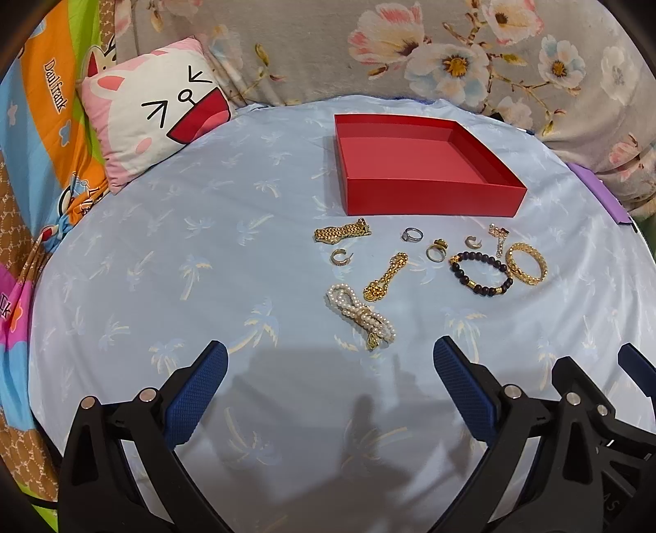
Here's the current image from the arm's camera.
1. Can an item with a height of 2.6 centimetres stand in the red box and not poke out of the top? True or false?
true
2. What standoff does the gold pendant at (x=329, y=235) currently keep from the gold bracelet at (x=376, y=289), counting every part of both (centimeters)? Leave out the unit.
3.8
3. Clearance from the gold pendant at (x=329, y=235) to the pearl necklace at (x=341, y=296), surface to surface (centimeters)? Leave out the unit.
5.3
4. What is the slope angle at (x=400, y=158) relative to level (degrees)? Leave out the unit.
1
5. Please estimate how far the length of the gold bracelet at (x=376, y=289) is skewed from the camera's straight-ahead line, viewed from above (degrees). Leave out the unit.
43
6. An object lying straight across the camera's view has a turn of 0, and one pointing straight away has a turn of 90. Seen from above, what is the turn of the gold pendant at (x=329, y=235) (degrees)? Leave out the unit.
7
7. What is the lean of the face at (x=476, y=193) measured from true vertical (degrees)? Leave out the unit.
0
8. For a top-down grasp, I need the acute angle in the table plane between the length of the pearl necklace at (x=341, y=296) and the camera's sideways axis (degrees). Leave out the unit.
52
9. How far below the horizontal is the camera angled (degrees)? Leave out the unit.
51
